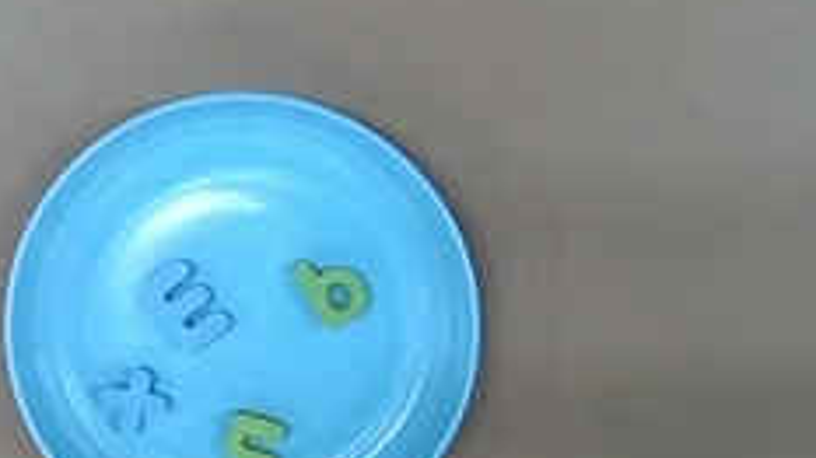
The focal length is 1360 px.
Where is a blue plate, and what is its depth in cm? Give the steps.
Position in the image: (75, 414)
Edge pixels: (5, 328), (481, 328)
Size in pixels = 481 - 5 = 476 px
Physical size: about 20.1 cm
Distance = focal length * physical size / size in pixels = 1360 * 20.1 / 476 = 57.4 cm
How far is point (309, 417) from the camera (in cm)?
59.4
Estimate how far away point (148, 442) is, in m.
0.594
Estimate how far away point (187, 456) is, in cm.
59.5
